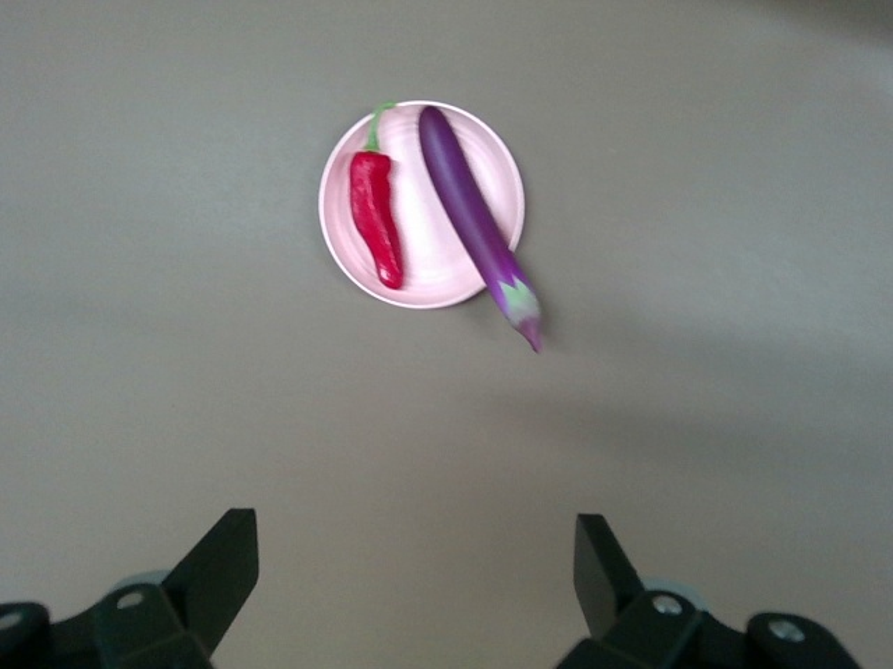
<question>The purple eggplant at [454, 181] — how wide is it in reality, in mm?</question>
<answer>About 35 millimeters, judging by the image.</answer>
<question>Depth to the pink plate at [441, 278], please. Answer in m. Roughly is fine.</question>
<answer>About 0.55 meters from the camera.</answer>
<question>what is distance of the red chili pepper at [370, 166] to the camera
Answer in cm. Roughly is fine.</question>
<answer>Estimated at 51 centimeters.</answer>
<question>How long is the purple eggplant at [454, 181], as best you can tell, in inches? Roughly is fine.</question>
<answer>That's around 10 inches.</answer>
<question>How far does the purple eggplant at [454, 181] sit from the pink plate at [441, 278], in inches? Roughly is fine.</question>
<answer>I'd say 4 inches.</answer>
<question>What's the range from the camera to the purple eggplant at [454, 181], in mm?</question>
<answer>499 millimeters.</answer>
